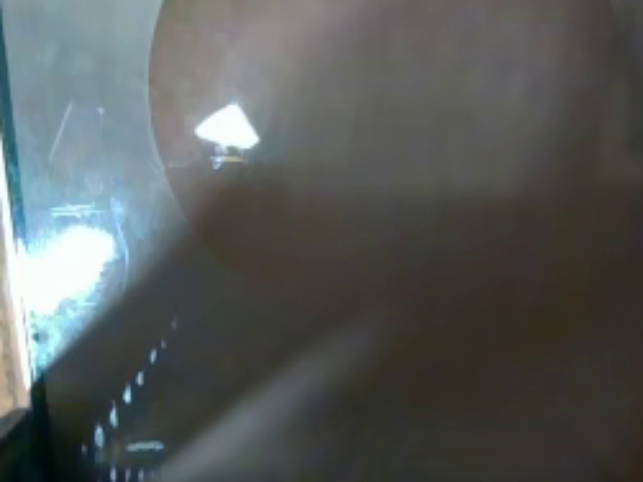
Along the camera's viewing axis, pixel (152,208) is 9 cm out.
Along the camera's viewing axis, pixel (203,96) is 8 cm out.
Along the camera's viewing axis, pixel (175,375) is 9 cm out.
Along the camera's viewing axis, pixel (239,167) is 8 cm out.
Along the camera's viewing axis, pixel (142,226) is 9 cm out.
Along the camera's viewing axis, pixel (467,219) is 8 cm out.
